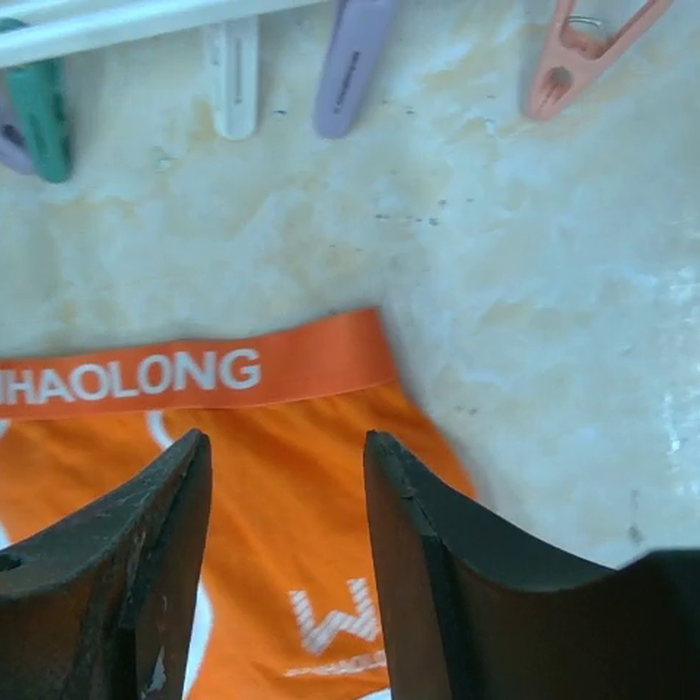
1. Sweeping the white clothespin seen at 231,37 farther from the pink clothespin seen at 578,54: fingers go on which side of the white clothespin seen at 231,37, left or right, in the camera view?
right
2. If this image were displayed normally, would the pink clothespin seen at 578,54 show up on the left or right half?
right
